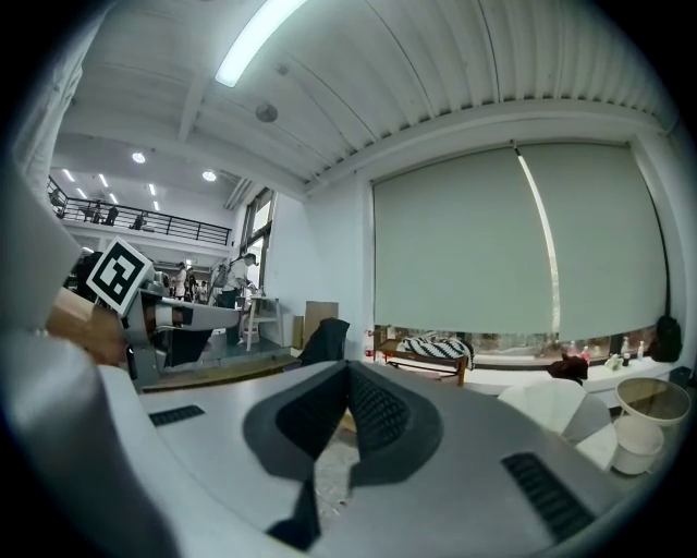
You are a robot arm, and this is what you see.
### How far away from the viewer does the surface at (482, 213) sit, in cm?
119.5 cm

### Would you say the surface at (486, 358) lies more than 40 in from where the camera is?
yes

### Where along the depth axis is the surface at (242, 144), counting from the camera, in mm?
1506 mm

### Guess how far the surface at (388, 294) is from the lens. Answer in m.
1.732 m

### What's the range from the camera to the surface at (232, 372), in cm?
139.3 cm

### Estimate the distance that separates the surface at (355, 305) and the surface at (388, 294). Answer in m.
0.370 m

